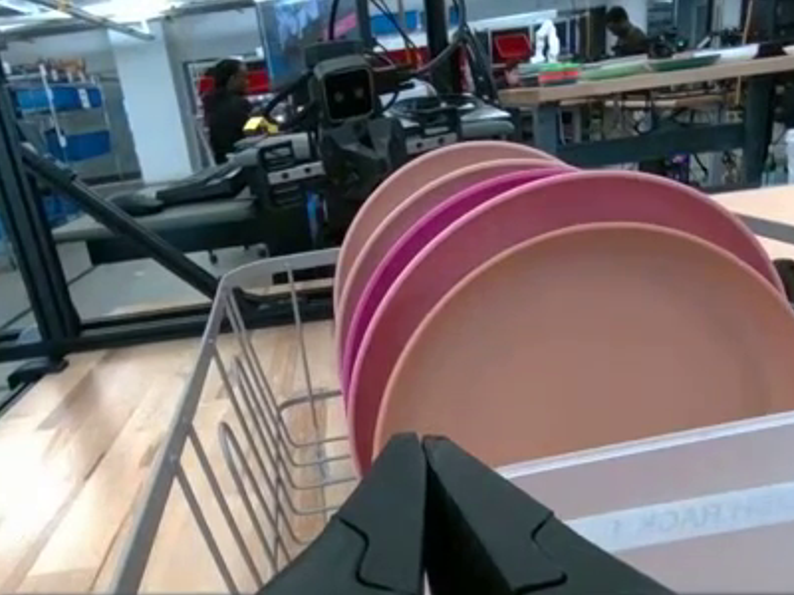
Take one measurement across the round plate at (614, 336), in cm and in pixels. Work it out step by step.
True span ≈ 16.2 cm
Edges: (394, 373), (784, 299)
Apparent span = √((784 − 394)² + (373 − 299)²) = 397 px
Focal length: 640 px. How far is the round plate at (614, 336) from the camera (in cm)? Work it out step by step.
Depth = focal length × true span / apparent span = 640 × 16.2 / 397 = 26.1 cm
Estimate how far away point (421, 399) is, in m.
0.257
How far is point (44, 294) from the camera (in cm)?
73.5
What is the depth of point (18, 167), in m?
0.691
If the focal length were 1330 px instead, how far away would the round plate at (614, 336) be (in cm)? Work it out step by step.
Depth = focal length × true span / apparent span = 1330 × 16.2 / 397 = 54.3 cm
